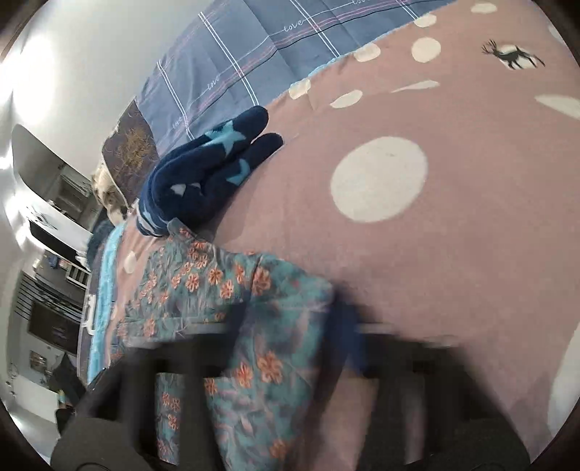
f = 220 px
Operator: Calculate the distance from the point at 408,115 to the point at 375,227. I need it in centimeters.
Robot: 10.4 cm
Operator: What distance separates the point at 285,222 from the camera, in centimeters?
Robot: 16.1 cm
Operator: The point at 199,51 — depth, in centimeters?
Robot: 59.3 cm
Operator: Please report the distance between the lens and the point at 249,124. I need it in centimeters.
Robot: 26.1 cm
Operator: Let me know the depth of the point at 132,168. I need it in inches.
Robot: 37.0 in
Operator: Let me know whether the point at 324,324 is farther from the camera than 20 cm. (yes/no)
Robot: no
